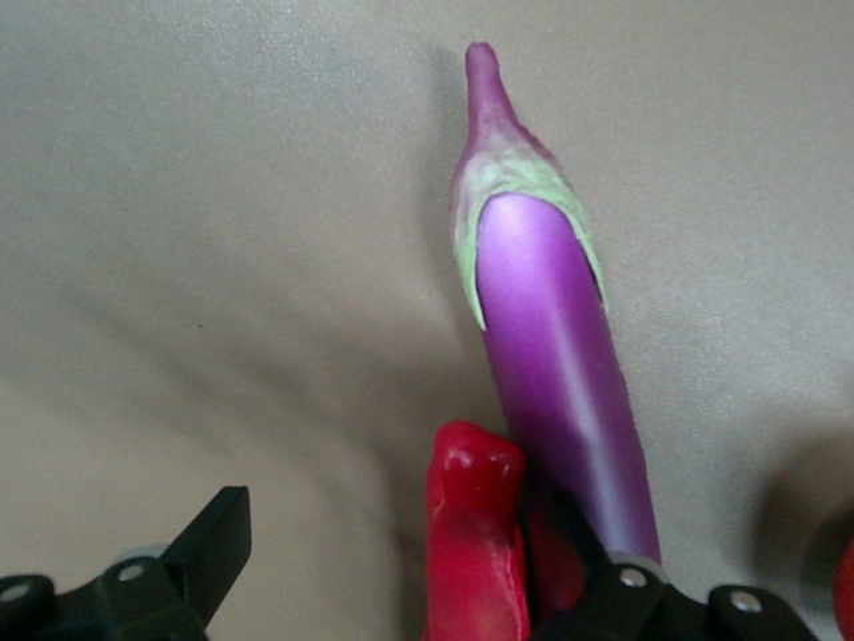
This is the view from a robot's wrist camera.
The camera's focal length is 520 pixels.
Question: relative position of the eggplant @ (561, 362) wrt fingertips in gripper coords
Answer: Right 4.2 centimeters; up 5.6 centimeters; back 3.2 centimeters

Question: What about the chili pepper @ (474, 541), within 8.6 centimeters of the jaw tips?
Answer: Yes

